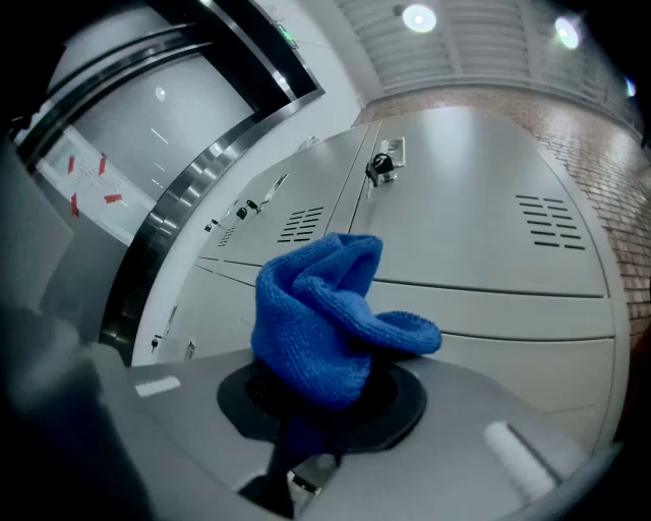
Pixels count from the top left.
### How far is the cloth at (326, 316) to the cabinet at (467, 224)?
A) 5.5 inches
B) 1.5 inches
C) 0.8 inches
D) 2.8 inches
A)

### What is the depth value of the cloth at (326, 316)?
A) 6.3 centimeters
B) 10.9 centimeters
A)

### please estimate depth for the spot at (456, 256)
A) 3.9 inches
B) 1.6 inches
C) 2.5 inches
A)

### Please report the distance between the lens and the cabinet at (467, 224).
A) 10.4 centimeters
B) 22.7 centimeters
A)

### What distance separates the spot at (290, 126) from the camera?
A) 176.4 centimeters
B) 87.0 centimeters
B)

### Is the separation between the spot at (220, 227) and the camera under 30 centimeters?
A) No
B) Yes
A)

